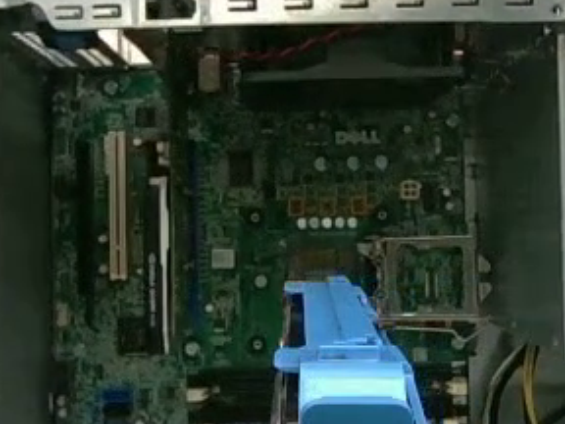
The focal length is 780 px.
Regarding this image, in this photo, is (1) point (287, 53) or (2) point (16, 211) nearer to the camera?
(1) point (287, 53)

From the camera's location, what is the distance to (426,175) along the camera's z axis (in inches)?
18.03

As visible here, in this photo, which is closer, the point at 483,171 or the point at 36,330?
the point at 36,330

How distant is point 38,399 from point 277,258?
15.2 cm

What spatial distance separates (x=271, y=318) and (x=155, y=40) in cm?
18.2

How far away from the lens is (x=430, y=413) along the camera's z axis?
1.471ft

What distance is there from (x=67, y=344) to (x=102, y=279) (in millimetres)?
43

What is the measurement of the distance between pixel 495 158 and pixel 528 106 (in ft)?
0.22

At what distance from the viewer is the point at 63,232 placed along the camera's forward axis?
0.46 metres

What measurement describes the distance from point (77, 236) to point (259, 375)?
0.13m

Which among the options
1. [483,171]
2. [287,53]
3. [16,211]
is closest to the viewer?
[287,53]

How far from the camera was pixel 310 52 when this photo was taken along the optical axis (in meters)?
0.32

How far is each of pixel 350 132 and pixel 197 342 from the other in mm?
153

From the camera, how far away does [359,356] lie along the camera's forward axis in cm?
14.4

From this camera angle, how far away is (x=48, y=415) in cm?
44.2

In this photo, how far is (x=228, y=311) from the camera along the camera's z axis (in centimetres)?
45.9

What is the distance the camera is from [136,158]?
45.6 centimetres

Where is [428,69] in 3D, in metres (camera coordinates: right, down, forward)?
(0.060, -0.058, 0.318)

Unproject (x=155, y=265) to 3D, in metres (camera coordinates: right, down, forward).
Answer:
(-0.063, 0.027, 0.389)

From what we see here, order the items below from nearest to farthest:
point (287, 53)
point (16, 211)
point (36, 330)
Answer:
point (287, 53)
point (16, 211)
point (36, 330)

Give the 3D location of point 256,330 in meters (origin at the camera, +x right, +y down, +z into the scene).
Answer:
(-0.015, 0.069, 0.459)

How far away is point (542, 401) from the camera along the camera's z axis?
0.47 metres

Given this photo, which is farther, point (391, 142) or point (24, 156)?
point (391, 142)
